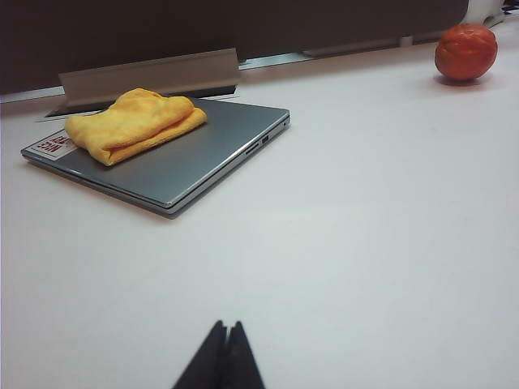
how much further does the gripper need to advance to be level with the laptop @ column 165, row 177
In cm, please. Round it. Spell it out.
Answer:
Twenty-eight centimetres
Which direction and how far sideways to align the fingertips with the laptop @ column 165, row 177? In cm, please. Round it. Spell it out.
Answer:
Left by ten centimetres
